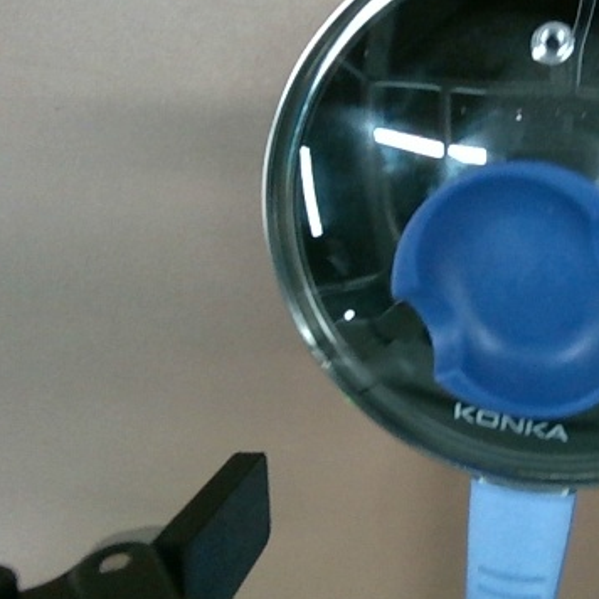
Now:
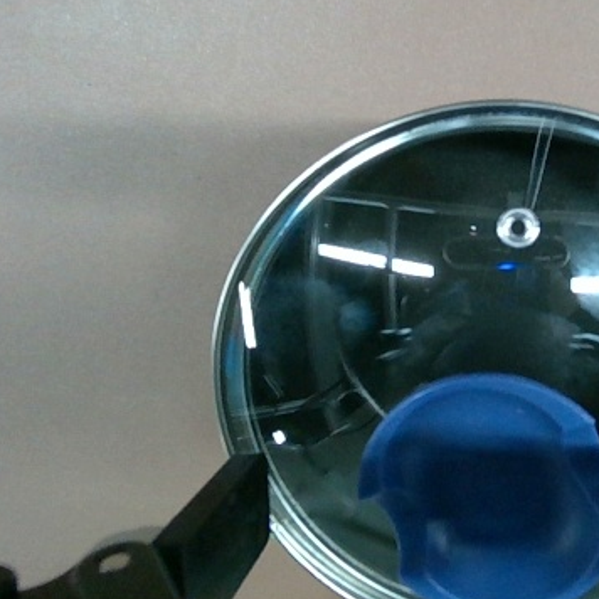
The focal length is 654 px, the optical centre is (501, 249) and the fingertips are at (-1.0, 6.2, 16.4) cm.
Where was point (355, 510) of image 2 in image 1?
[413, 374]
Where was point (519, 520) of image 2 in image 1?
[549, 319]
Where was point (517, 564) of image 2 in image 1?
[549, 363]
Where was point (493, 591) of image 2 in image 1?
[525, 388]
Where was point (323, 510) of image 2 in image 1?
[386, 376]
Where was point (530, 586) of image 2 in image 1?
[563, 384]
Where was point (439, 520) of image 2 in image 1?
[472, 322]
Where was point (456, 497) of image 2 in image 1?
[487, 296]
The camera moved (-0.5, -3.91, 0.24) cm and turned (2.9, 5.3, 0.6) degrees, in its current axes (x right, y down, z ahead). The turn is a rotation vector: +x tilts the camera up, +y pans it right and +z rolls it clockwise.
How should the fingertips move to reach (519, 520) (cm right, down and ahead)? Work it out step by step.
In image 1: (549, 319)
Lens distortion: small
Corrected for the turn = (549, 319) rotated by (-2.9, -5.3, -0.6) degrees = (489, 352)
Disparity in y = 352 − 520 = -168 px
Pixels from centre = 352 − 249 = 103 px
Depth = (focal length × move down − pixels from centre × move ahead) ÷ disparity = (654 × (-3.91) − 103 × 0.24) ÷ (-168) = (-2557.14 − 24.72) ÷ (-168) = -2581.86 ÷ (-168) = 15.4 cm
Right of the camera = (x − centre x) × depth ÷ focal length = (519 − 501) × 15.4 ÷ 654 = 0.4 cm
Down from the camera = (y − centre y) × depth ÷ focal length = (520 − 249) × 15.4 ÷ 654 = 6.4 cm
From the fingertips = (right, down, depth) − fingertips = (0.4, 6.4, 15.4) − (-1.0, 6.2, 16.4) = (1.4, 0.2, -1.0) cm
Between the fingers? yes
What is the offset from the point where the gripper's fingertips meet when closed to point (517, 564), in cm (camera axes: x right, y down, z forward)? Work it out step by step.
In image 1: (549, 363)
Lens distortion: small
Corrected for the turn = (549, 363) rotated by (-2.9, -5.3, -0.6) degrees = (490, 397)
Disparity in y = 397 − 564 = -167 px
Pixels from centre = 397 − 249 = 148 px
Depth = (focal length × move down − pixels from centre × move ahead) ÷ disparity = (654 × (-3.91) − 148 × 0.24) ÷ (-167) = (-2557.14 − 35.52) ÷ (-167) = -2592.66 ÷ (-167) = 15.5 cm
Right of the camera = (x − centre x) × depth ÷ focal length = (517 − 501) × 15.5 ÷ 654 = 0.4 cm
Down from the camera = (y − centre y) × depth ÷ focal length = (564 − 249) × 15.5 ÷ 654 = 7.5 cm
From the fingertips = (right, down, depth) − fingertips = (0.4, 7.5, 15.5) − (-1.0, 6.2, 16.4) = (1.4, 1.3, -0.9) cm
Between the fingers? maybe
